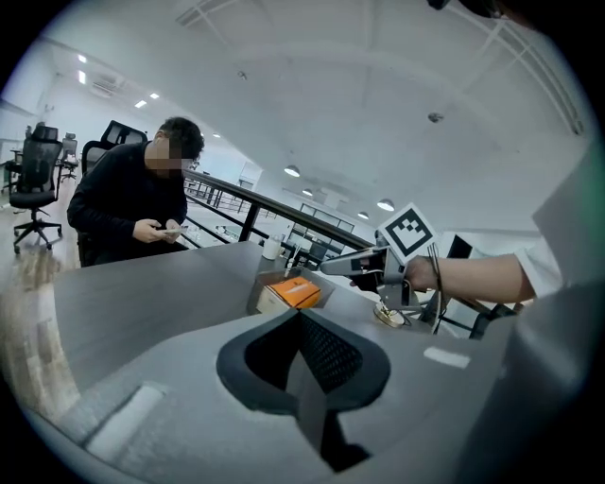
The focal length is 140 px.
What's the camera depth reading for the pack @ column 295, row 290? 0.33m.
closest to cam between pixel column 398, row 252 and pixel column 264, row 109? Pixel column 398, row 252.
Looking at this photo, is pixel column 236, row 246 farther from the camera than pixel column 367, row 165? No.
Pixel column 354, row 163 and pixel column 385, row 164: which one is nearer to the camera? Pixel column 385, row 164.
